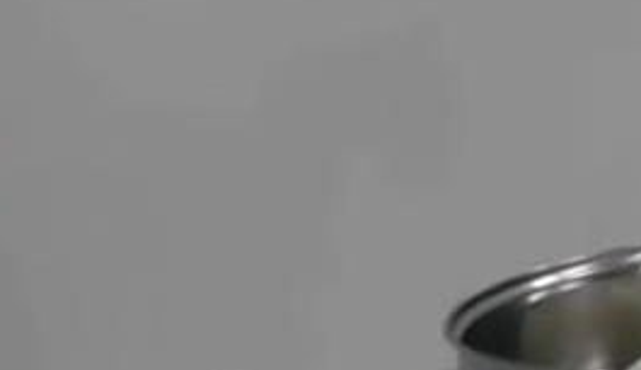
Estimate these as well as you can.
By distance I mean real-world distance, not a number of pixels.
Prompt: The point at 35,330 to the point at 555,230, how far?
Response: 43.3 cm or so.

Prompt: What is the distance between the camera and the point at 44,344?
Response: I'd say 63.5 cm.

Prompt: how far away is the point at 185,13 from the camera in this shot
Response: 63.1 cm or so.

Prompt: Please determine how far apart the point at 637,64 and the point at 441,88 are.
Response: Somewhere around 17.5 cm.

